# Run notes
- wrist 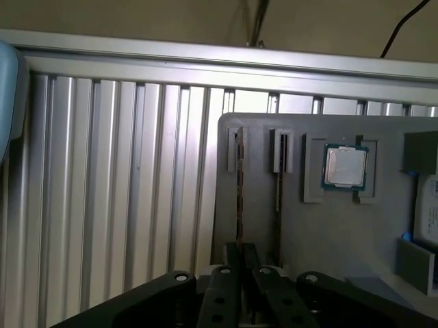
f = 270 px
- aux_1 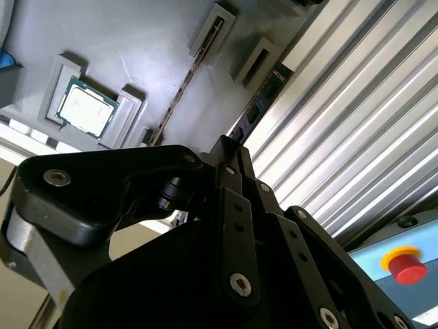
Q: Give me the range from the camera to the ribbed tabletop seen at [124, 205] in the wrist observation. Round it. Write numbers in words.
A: Twenty-five centimetres
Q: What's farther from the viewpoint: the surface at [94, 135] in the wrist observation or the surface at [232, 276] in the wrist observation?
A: The surface at [94, 135] in the wrist observation
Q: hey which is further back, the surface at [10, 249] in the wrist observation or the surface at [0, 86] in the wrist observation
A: The surface at [10, 249] in the wrist observation
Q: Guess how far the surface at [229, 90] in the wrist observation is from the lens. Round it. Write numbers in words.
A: Twenty-four centimetres
